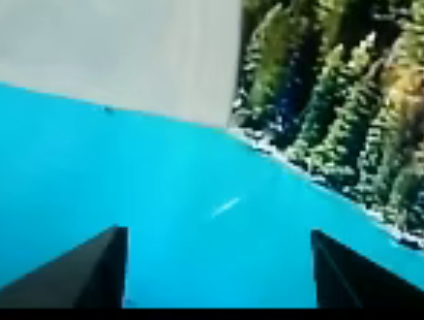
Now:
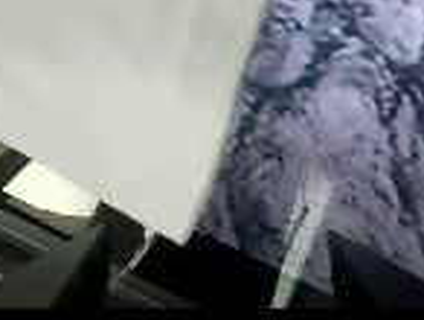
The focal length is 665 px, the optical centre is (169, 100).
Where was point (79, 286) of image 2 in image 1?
on the gripper
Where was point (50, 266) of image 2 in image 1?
on the gripper
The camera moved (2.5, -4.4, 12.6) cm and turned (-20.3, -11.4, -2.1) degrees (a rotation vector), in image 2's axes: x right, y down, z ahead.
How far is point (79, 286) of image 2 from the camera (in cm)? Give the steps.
Match in image 1: it moves with the camera, so can't triangulate
Depth ≈ 13.2 cm
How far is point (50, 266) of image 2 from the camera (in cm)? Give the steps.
Match in image 1: it moves with the camera, so can't triangulate
Depth ≈ 13.2 cm
